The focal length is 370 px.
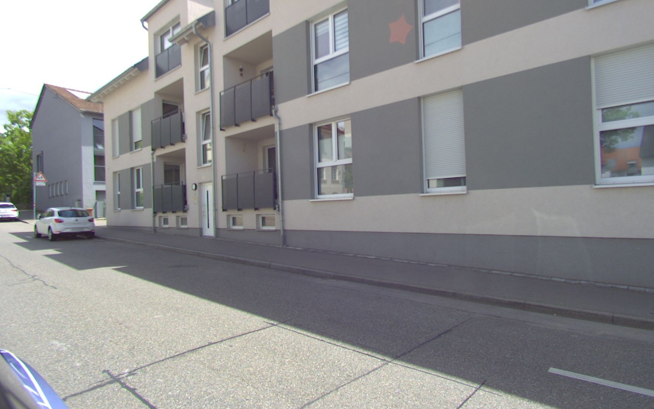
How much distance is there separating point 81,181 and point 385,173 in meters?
31.3

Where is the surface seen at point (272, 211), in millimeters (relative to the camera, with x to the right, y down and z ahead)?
(-1697, 203, 11458)

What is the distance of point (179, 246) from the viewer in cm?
1256

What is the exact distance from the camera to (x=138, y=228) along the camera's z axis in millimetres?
18452

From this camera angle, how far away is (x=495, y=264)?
7.14 m

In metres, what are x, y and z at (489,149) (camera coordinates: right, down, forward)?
(3.14, -1.04, 7.13)

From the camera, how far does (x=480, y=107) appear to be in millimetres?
7218

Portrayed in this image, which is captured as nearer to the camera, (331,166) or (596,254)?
(596,254)

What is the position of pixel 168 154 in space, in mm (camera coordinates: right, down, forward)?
(-7042, -2169, 16236)

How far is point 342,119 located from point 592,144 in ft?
18.4

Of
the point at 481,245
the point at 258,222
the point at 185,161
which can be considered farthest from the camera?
the point at 185,161

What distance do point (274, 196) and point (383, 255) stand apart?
13.2 feet

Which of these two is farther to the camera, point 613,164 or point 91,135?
point 91,135

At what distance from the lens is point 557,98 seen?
6.37 meters

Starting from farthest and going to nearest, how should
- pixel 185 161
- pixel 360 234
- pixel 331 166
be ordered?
1. pixel 185 161
2. pixel 331 166
3. pixel 360 234

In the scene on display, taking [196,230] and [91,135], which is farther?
[91,135]

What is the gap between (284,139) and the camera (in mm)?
11033

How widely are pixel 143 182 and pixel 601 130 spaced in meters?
17.8

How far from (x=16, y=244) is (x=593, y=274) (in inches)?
767

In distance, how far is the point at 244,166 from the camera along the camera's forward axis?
13789 mm

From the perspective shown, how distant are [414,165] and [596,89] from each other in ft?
11.2

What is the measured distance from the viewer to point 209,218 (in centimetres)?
1426

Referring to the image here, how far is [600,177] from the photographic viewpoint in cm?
616
